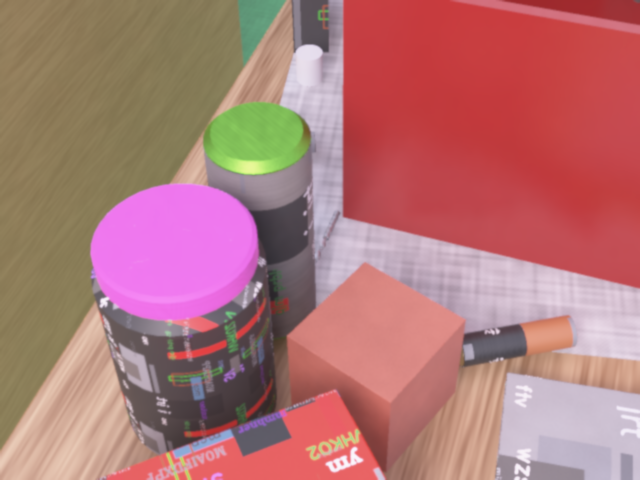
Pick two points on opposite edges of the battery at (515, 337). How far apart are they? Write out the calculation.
Real size: about 1.8 cm
Edge pixels: (513, 324), (519, 356)
Size in pixels = sqrt((519 - 513)^2 + (356 - 324)^2) = 33 px
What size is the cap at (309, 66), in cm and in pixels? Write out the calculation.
Real size: about 2.9 cm
Edge pixels: (309, 45), (309, 85)
Size in pixels = 85 - 45 = 40 px
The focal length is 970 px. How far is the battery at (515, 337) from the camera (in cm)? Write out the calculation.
Distance from the camera = focal length * real size / size in pixels = 970 * 1.8 / 33 = 52.9 cm
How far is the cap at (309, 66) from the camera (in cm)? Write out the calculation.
Distance from the camera = focal length * real size / size in pixels = 970 * 2.9 / 40 = 70.3 cm
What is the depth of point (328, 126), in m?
0.679
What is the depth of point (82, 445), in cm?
50.4
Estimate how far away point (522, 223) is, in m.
0.567
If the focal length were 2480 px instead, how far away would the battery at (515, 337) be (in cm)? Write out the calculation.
Distance from the camera = focal length * real size / size in pixels = 2480 * 1.8 / 33 = 135.3 cm
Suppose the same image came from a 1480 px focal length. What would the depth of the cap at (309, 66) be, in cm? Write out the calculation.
Distance from the camera = focal length * real size / size in pixels = 1480 * 2.9 / 40 = 107.3 cm
